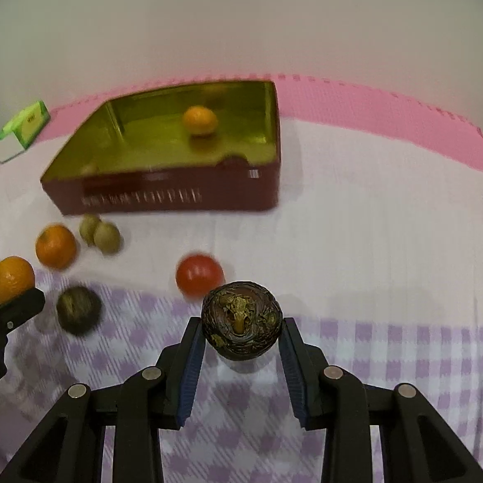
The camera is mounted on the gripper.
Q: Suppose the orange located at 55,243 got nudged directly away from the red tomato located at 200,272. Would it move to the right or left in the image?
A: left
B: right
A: A
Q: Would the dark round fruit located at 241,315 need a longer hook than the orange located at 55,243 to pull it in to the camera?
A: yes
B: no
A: B
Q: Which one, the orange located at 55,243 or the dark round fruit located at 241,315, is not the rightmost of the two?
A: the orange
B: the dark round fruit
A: A
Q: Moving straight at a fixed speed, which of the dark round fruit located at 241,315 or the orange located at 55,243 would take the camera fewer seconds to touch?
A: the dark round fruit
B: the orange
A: A
